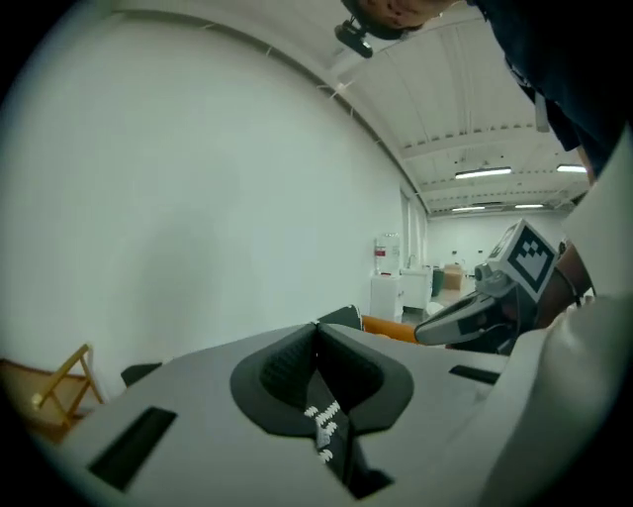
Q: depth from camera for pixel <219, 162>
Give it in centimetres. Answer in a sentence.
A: The camera sees pixel <219, 162> at a depth of 61.8cm.
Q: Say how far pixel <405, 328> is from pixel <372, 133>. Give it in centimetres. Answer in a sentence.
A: The segment joining pixel <405, 328> and pixel <372, 133> has a length of 257.7cm.
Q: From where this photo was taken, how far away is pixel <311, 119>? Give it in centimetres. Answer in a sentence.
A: The distance from the camera to pixel <311, 119> comes out to 106.5cm.
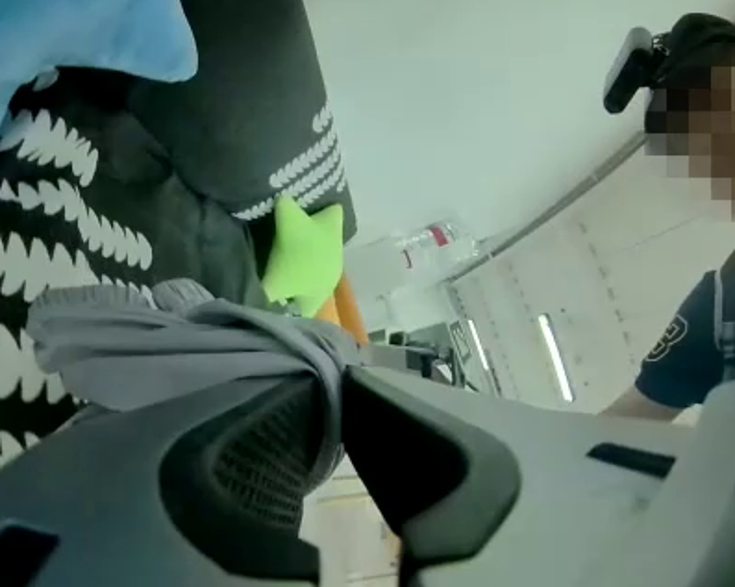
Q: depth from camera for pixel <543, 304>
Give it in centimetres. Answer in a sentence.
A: The camera sees pixel <543, 304> at a depth of 398.3cm.
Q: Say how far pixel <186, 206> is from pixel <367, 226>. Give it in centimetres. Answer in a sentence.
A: The segment joining pixel <186, 206> and pixel <367, 226> has a length of 99.3cm.
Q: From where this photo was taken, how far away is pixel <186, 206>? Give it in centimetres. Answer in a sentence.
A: The distance from the camera to pixel <186, 206> comes out to 36.3cm.
